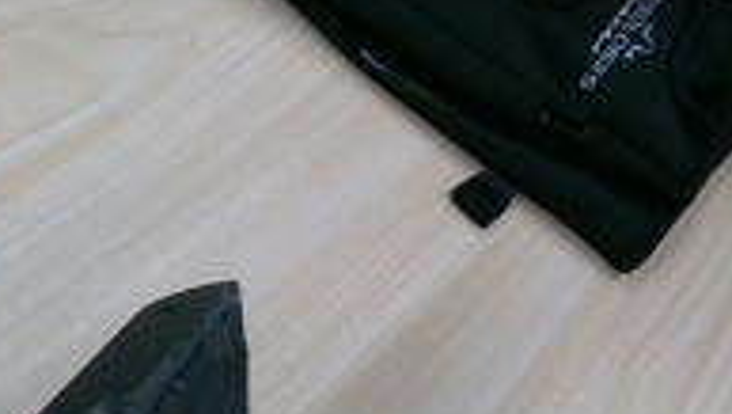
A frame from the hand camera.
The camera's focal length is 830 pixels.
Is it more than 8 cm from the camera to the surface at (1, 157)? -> yes
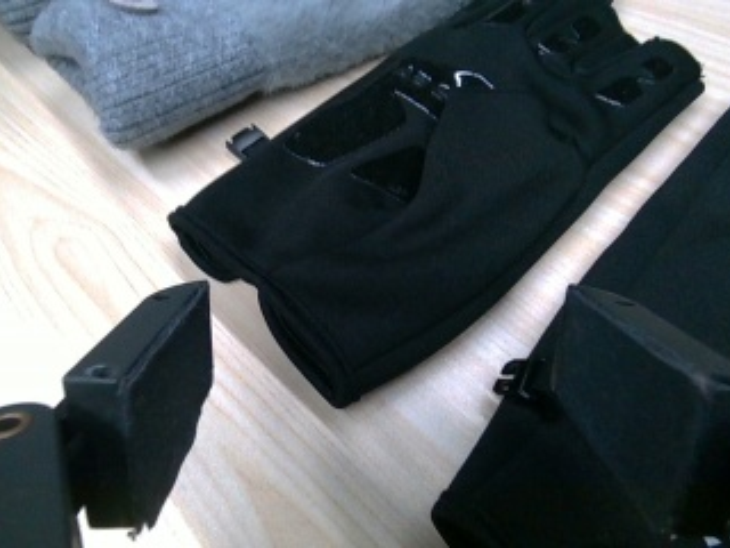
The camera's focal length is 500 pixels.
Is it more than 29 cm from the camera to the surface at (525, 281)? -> no
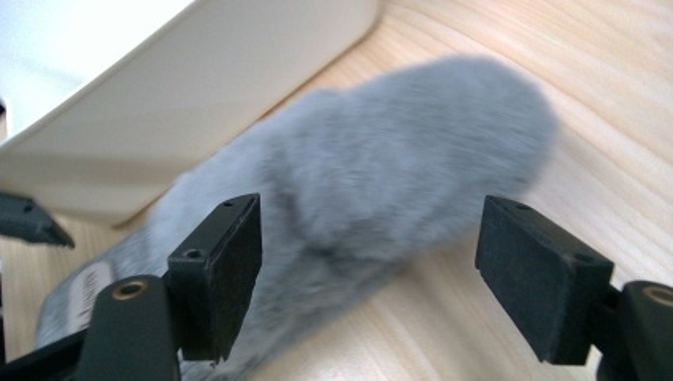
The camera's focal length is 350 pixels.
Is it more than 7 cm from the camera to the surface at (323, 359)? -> yes
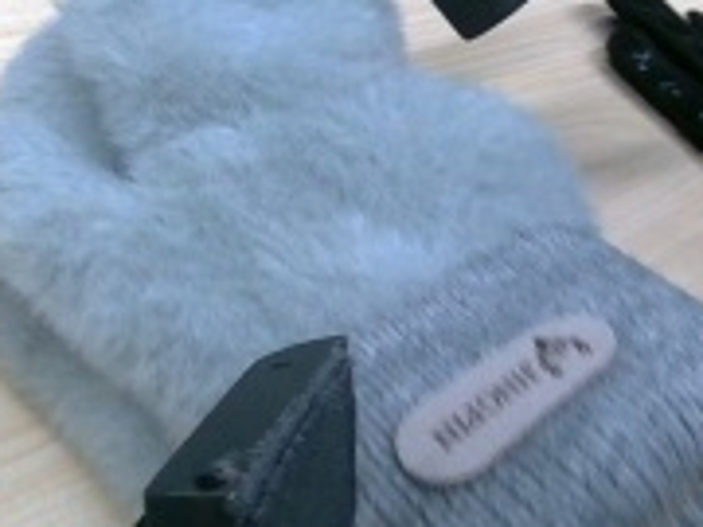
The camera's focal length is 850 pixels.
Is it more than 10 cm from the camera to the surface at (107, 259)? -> yes
